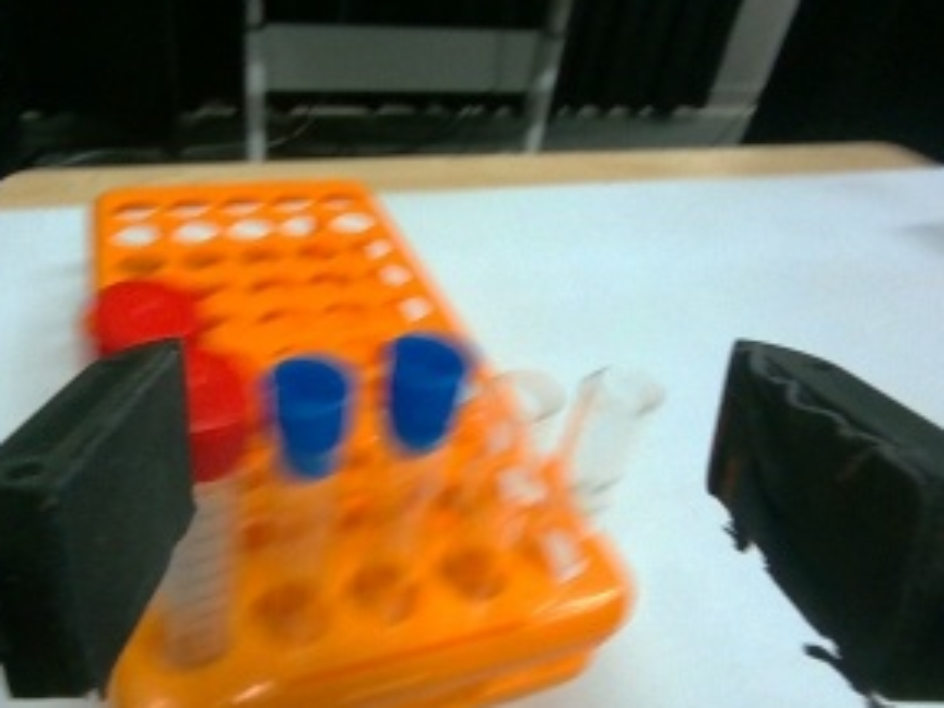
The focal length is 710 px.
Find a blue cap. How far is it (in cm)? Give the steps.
Location: (427, 358)
Edge pixels: (427, 335), (427, 450)
Size in pixels = 450 − 335 = 115 px
Actual size ≈ 2.2 cm
Depth = focal length × actual size ÷ size in pixels = 710 × 2.2 ÷ 115 = 13.6 cm
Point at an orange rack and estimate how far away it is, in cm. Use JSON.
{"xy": [286, 254], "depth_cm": 29.0}
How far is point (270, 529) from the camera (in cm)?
18.0
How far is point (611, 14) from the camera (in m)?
2.27
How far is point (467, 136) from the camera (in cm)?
222.7
